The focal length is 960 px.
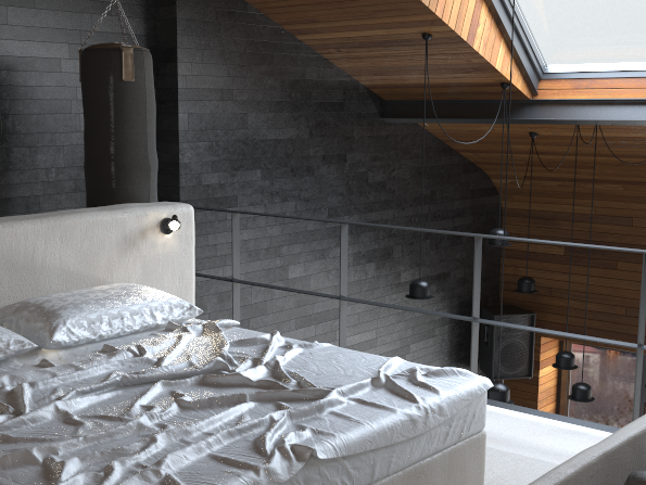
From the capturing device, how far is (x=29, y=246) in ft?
13.8

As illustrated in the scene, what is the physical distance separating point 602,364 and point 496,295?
4.30 ft

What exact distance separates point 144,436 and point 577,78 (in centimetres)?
557

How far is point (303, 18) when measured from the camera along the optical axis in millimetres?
7122

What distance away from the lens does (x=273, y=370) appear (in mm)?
3521

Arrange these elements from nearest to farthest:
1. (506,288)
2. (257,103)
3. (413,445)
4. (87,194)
(413,445) < (87,194) < (257,103) < (506,288)

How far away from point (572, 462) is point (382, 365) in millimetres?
912

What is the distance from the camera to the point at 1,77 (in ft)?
18.8

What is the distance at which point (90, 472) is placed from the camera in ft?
8.19

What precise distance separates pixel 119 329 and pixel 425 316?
5641mm

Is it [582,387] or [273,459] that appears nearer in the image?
[273,459]

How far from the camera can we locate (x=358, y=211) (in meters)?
8.36

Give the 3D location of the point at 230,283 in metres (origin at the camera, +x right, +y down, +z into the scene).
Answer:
(-0.69, 0.31, 7.19)

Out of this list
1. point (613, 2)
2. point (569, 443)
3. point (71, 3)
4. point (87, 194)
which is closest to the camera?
point (569, 443)

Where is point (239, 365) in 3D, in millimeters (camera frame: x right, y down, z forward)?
(-311, 456, 3553)

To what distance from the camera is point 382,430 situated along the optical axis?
9.84 ft

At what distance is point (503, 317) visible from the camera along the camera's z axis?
9.76 meters

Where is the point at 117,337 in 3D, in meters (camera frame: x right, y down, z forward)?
(-0.88, 0.41, 4.05)

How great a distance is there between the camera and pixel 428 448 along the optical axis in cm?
323

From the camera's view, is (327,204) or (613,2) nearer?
(613,2)

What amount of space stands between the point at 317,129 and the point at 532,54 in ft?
5.74

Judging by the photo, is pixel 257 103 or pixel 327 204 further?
pixel 327 204

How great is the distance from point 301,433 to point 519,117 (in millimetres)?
5360
